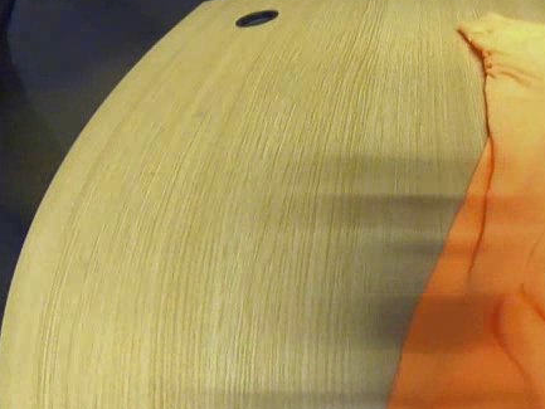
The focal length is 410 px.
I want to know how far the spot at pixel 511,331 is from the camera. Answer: 0.179 meters
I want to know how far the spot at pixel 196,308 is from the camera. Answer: 0.248 meters
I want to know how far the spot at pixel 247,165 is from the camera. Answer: 0.312 meters
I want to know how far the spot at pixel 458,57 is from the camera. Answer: 0.352 meters
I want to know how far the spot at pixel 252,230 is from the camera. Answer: 0.271 meters
